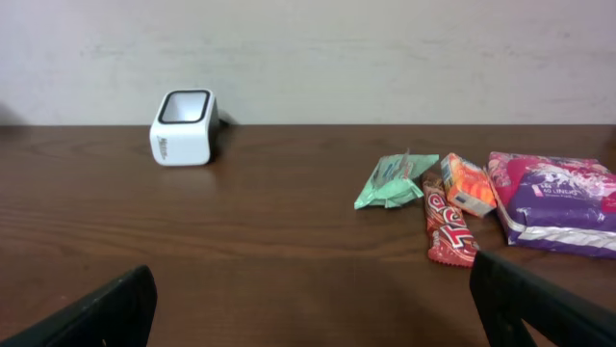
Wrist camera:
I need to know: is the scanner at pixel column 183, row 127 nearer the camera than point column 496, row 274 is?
no
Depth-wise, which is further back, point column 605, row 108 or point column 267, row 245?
point column 605, row 108
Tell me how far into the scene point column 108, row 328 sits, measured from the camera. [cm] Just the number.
7
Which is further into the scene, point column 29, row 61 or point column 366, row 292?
point column 29, row 61
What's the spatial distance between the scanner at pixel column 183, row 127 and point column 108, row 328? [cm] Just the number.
43
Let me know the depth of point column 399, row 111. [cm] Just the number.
59
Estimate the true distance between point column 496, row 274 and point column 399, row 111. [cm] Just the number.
55
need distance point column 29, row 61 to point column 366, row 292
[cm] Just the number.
72
